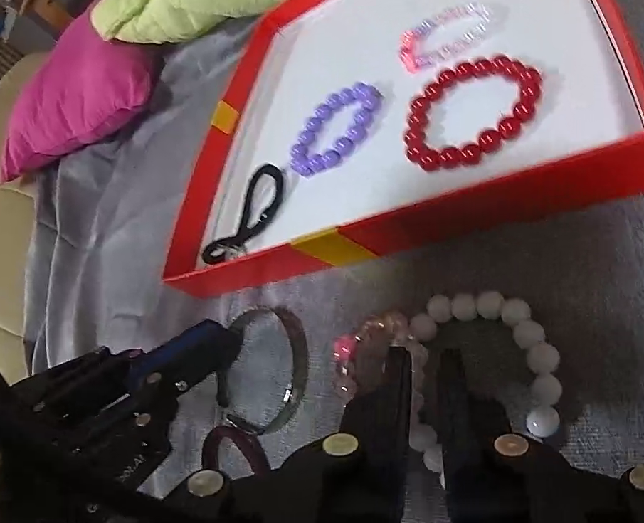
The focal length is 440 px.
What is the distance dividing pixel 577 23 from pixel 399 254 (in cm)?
13.7

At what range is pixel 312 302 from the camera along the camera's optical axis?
0.202 meters

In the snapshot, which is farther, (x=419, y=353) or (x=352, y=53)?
(x=352, y=53)

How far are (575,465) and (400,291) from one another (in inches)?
3.65

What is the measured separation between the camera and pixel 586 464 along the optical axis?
3.87 inches

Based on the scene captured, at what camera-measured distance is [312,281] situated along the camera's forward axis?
207mm

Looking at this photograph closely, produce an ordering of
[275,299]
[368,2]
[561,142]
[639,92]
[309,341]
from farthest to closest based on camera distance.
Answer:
[368,2]
[275,299]
[309,341]
[561,142]
[639,92]

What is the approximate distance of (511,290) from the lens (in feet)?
0.448

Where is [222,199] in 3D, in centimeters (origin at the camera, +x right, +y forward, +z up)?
(-7.2, 30.5, 4.3)

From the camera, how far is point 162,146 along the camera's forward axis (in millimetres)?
513

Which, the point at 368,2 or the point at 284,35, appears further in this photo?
the point at 284,35

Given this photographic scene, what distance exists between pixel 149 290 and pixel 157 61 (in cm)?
42.7

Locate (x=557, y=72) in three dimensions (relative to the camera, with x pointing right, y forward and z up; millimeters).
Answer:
(96, 152, 81)

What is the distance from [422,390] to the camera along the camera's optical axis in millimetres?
144

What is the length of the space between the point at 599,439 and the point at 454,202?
88mm

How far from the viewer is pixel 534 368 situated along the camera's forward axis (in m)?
0.116

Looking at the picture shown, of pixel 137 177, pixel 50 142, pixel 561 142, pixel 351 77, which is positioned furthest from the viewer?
pixel 50 142

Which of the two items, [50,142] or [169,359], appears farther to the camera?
[50,142]

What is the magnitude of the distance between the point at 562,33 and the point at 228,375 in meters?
0.238

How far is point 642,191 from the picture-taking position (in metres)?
0.113

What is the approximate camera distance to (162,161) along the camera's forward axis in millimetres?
478

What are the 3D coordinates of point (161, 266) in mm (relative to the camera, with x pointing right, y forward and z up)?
(-133, 343, -5)

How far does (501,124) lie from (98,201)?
66.6 centimetres
